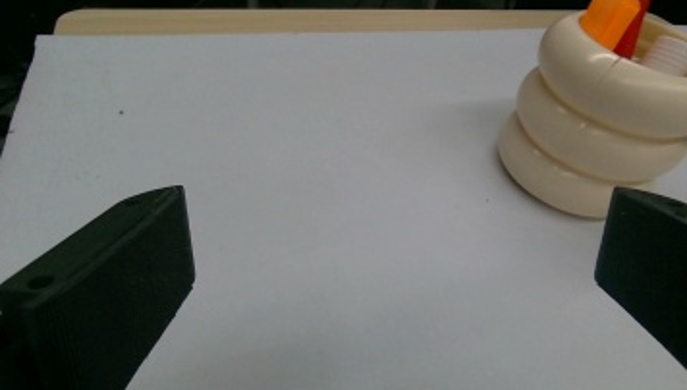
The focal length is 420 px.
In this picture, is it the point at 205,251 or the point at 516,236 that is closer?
the point at 205,251

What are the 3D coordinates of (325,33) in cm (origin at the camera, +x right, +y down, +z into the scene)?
(-1.7, -15.0, 39.2)

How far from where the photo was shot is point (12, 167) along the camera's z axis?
0.778 feet

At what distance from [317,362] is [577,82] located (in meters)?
0.19

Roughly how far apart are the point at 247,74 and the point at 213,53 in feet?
0.13

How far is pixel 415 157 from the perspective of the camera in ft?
0.93

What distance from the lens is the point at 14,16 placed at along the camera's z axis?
46.68 inches

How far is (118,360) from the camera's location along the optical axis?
0.07 m

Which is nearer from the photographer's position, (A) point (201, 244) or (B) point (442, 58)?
(A) point (201, 244)

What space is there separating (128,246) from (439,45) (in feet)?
1.28

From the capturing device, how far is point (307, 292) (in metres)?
0.20

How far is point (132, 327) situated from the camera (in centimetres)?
7.2

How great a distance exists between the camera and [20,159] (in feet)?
0.79

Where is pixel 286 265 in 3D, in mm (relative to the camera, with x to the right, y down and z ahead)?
(-28, 35, 212)

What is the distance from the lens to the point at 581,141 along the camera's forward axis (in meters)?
0.23

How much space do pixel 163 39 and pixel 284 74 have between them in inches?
4.20

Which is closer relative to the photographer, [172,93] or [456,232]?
[456,232]
